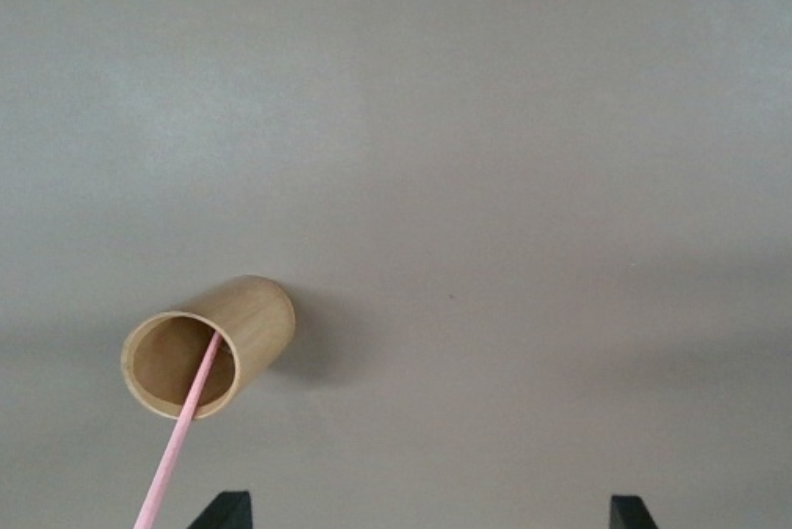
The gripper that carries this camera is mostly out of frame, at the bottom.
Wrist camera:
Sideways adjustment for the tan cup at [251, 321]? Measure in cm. left by 15.6 centimetres
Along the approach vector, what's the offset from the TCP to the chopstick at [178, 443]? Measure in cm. ~23.2 centimetres
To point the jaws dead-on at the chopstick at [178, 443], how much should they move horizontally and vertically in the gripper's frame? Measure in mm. left by 186 millimetres and down by 70 millimetres
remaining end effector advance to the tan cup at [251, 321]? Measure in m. ~0.294 metres
